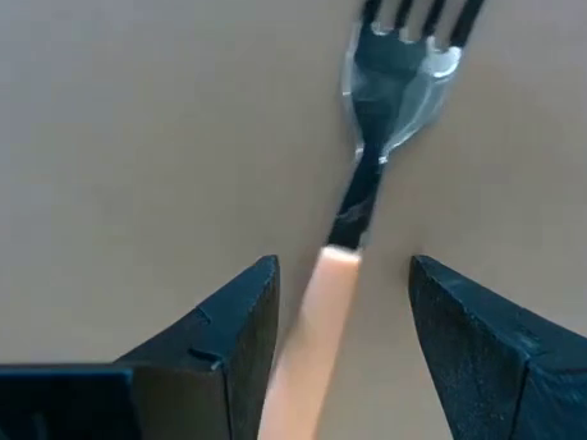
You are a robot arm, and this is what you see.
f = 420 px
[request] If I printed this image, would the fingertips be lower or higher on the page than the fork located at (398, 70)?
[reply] Lower
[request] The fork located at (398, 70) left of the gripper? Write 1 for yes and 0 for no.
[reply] 0
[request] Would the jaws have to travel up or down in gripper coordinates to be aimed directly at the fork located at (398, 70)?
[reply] Up
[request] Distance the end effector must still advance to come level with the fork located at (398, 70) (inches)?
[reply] Approximately 0.5 inches
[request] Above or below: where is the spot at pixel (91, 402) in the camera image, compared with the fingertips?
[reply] Below
